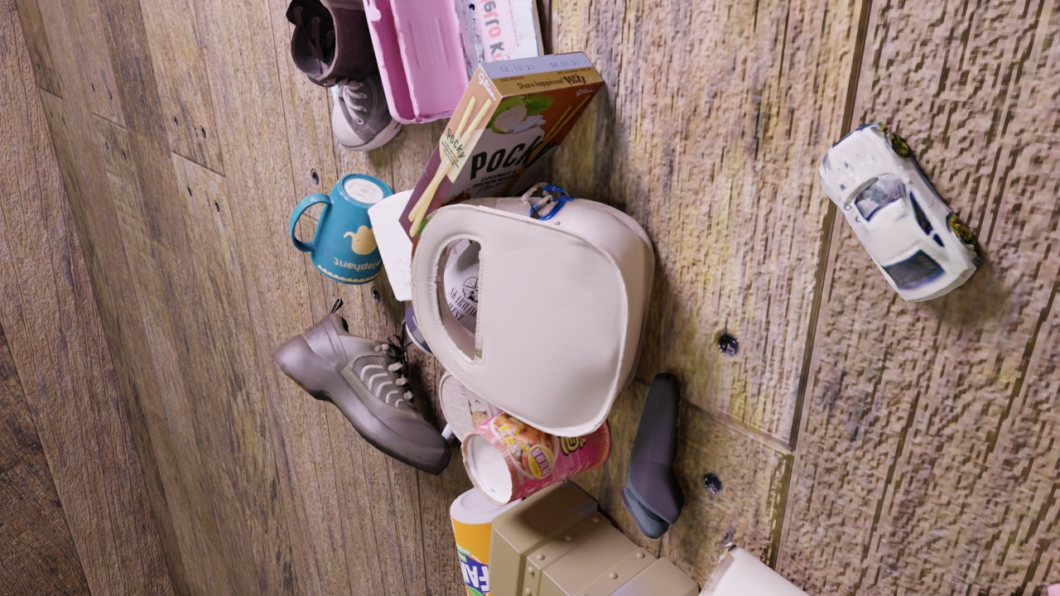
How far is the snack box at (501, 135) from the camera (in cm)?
61.5
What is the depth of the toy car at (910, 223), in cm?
42.5
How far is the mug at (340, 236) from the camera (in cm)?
84.0
